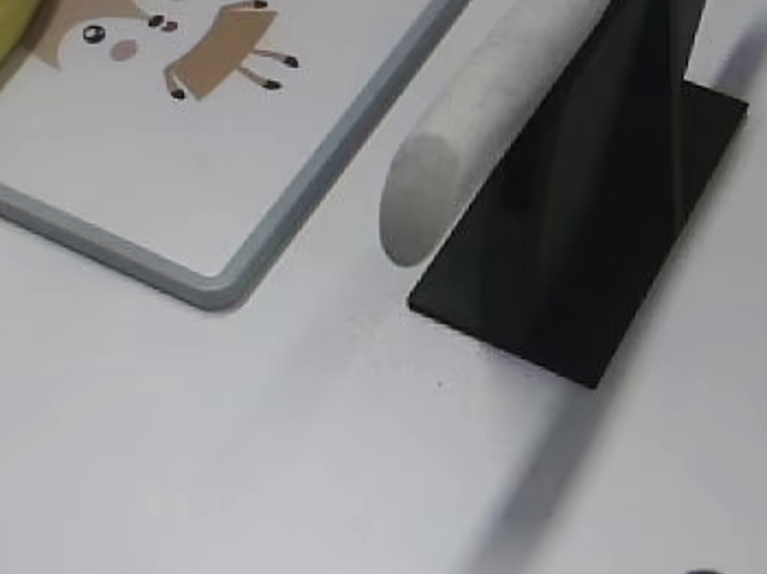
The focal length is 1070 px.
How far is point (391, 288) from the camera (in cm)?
40.5
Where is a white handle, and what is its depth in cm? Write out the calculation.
Location: (494, 93)
Endpoints: (458, 72), (526, 120)
Size in pixels = √((526 - 458)² + (120 - 72)²) = 83 px
Real size ≈ 2.1 cm
Depth = focal length × real size / size in pixels = 1070 × 2.1 / 83 = 27.1 cm
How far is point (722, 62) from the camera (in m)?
0.458
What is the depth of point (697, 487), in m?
0.365
